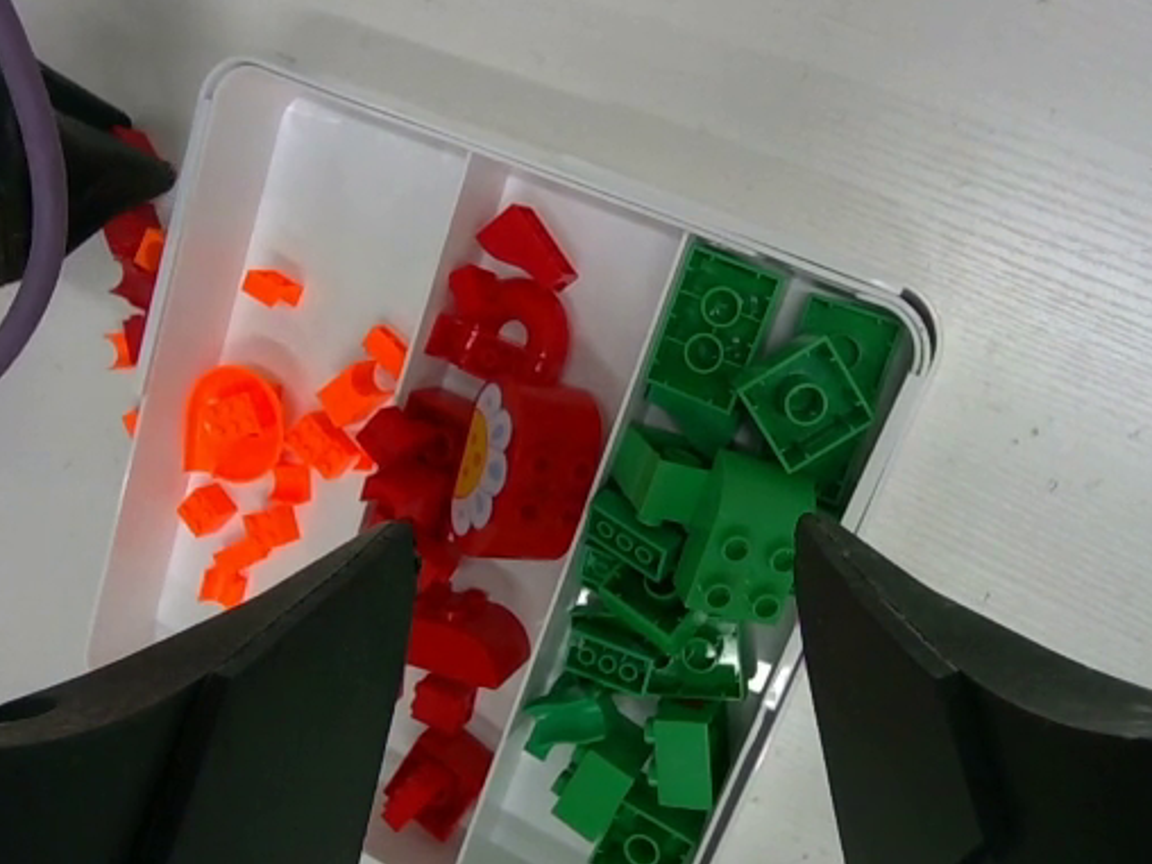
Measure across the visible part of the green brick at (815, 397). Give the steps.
Actual size ~ 3.2 cm
Edges: (762, 430), (851, 376)
Size in the image = sqrt((851 - 762)**2 + (430 - 376)**2) = 104 px
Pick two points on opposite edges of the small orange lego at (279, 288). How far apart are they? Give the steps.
Actual size ~ 2.2 cm
Edges: (243, 288), (302, 288)
Size in the image = 302 - 243 = 59 px
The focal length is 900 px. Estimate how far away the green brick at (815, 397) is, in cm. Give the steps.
Depth = focal length * actual size / size in the image = 900 * 3.2 / 104 = 27.7 cm
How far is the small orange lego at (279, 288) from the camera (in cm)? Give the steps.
Depth = focal length * actual size / size in the image = 900 * 2.2 / 59 = 33.6 cm
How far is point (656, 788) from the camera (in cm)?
32.3
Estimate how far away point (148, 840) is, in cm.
6.9
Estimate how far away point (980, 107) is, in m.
0.291
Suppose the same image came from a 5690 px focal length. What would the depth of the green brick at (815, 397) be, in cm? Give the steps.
Depth = focal length * actual size / size in the image = 5690 * 3.2 / 104 = 175.1 cm
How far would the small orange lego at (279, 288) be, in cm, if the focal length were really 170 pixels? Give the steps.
Depth = focal length * actual size / size in the image = 170 * 2.2 / 59 = 6.3 cm
